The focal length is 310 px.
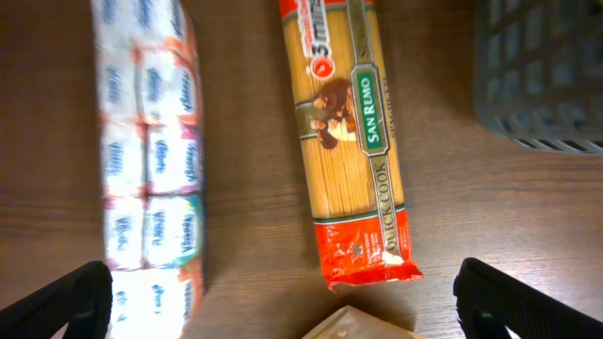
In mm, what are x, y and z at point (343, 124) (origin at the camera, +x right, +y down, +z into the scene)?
(36, -40, 265)

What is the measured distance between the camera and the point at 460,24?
29.6cm

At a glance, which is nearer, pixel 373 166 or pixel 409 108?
pixel 373 166

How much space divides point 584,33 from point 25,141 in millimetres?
436

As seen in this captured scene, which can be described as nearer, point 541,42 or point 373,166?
point 541,42

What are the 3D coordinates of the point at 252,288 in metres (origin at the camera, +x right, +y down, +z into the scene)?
(-0.048, 0.115, 0.299)

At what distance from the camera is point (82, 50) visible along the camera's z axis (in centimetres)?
28.7

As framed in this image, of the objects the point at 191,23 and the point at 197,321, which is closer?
the point at 191,23

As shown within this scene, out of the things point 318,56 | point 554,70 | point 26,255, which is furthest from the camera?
point 26,255

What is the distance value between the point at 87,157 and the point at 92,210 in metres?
0.051

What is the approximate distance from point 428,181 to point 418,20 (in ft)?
0.516

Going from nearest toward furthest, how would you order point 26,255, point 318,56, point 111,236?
point 111,236 → point 318,56 → point 26,255

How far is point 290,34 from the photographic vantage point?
0.266 meters

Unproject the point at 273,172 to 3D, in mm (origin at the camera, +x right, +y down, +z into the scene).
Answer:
(-27, 2, 296)

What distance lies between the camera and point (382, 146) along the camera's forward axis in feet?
0.885

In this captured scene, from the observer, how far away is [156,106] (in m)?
0.226

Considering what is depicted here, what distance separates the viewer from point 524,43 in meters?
0.209

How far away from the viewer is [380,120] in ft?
0.886

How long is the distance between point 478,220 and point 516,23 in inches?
7.07

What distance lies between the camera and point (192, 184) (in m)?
0.242

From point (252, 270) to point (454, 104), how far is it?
25.6 cm

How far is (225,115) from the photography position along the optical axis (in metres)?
0.293

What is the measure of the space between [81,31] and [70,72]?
41 mm
